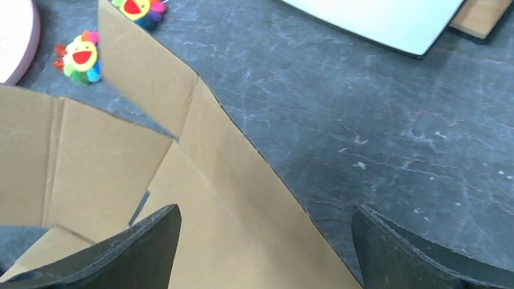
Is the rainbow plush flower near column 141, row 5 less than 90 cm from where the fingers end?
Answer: yes
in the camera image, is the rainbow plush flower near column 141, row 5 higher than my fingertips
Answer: yes
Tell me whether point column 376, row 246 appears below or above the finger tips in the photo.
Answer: below
